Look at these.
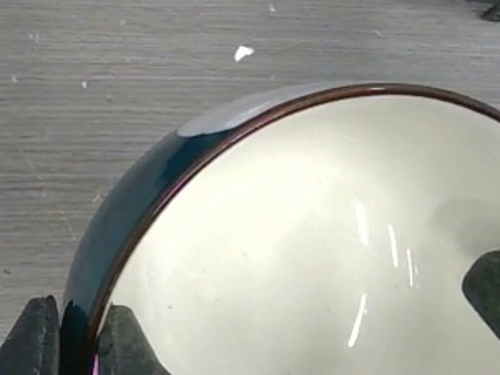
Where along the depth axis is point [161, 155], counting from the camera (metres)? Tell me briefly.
I'd say 0.135 m.
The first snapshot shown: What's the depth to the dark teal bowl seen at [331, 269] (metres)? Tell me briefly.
Roughly 0.184 m.
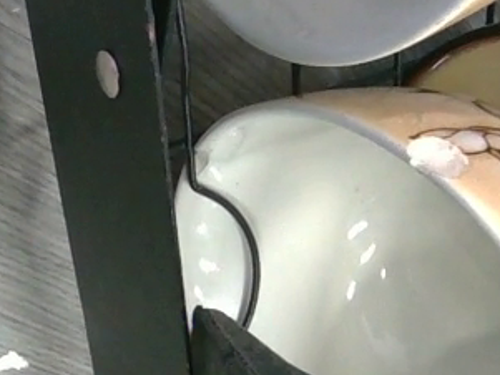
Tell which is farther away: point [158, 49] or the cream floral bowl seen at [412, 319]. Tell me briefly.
The cream floral bowl seen at [412, 319] is further away.
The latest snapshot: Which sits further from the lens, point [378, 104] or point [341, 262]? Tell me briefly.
Point [341, 262] sits farther back.
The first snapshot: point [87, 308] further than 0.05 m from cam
Yes
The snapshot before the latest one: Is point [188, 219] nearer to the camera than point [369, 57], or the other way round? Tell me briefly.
Pretty sure it's point [188, 219].
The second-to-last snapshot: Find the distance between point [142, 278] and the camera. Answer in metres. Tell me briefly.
Approximately 0.159 m.
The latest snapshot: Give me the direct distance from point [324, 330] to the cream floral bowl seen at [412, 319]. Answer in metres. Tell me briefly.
Best guess: 0.025 m.
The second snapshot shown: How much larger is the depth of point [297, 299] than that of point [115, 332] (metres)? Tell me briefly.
Estimated 0.050 m.
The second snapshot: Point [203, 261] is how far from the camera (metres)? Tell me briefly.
Approximately 0.195 m.
